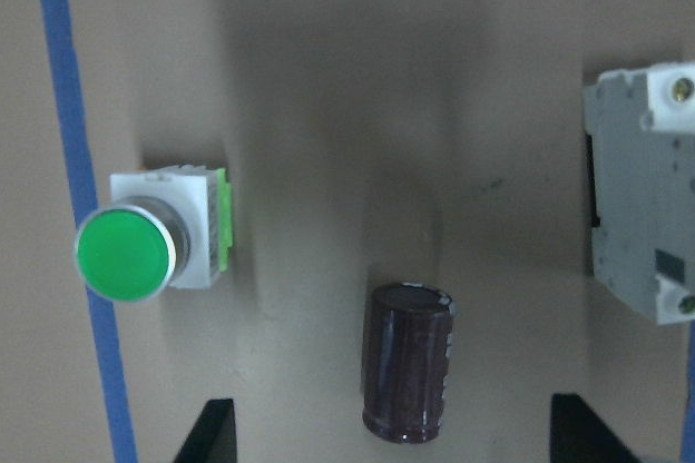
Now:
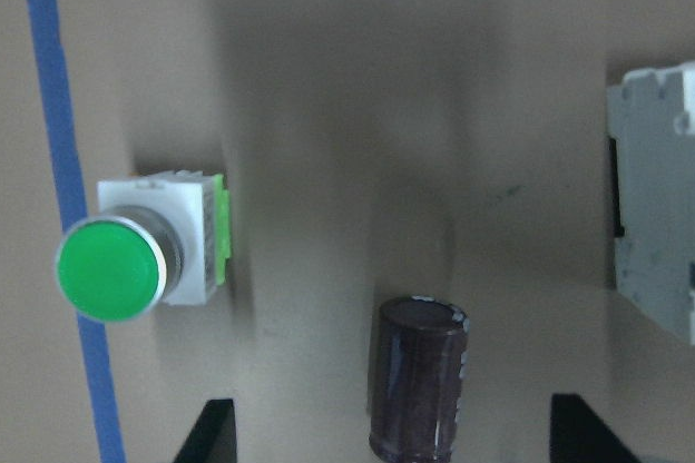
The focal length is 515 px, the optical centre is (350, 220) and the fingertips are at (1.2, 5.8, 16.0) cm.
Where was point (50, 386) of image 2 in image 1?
[63, 368]
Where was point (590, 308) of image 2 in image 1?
[570, 294]
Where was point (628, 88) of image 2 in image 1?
[601, 88]
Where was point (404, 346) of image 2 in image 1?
[395, 327]
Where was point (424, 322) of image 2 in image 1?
[413, 304]
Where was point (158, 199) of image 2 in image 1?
[166, 191]
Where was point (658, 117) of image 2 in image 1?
[627, 115]
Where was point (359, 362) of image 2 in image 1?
[353, 344]
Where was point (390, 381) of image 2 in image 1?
[382, 360]
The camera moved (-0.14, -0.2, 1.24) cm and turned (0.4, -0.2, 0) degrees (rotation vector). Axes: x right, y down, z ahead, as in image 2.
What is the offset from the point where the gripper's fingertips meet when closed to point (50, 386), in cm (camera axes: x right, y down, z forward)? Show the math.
Match in image 1: (63, 368)
Lens distortion: small
Without the rotation = (63, 368) rotated by (-0.4, 0.2, 0) degrees = (65, 372)
Shift in x = 65 − 50 = 15 px
Pixels from centre = 65 − 350 = -285 px
Depth = (focal length × move right − pixels from centre × move ahead) ÷ shift = (515 × (-0.14) − (-285) × 1.24) ÷ 15 = (-72.1 − (-353.4)) ÷ 15 = 281.3 ÷ 15 = 18.8 cm
Right of the camera = (x − centre x) × depth ÷ focal length = (50 − 350) × 18.8 ÷ 515 = -11.0 cm
Down from the camera = (y − centre y) × depth ÷ focal length = (386 − 220) × 18.8 ÷ 515 = 6.1 cm
Offset = (right, down, depth) − fingertips = (-11.0, 6.1, 18.8) − (1.2, 5.8, 16.0) = (-12.2, 0.3, 2.8) cm
Between the fingers? no
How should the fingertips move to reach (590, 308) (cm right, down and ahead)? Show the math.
Match in image 1: (570, 294)
Lens distortion: small
Without the rotation = (570, 294) rotated by (-0.4, 0.2, 0) degrees = (572, 298)
Shift in x = 572 − 590 = -18 px
Pixels from centre = 572 − 350 = 222 px
Depth = (focal length × move right − pixels from centre × move ahead) ÷ shift = (515 × (-0.14) − 222 × 1.24) ÷ (-18) = (-72.1 − 275.28) ÷ (-18) = -347.38 ÷ (-18) = 19.3 cm
Right of the camera = (x − centre x) × depth ÷ focal length = (590 − 350) × 19.3 ÷ 515 = 9.0 cm
Down from the camera = (y − centre y) × depth ÷ focal length = (308 − 220) × 19.3 ÷ 515 = 3.3 cm
Offset = (right, down, depth) − fingertips = (9.0, 3.3, 19.3) − (1.2, 5.8, 16.0) = (7.8, -2.5, 3.3) cm
Between the fingers? no
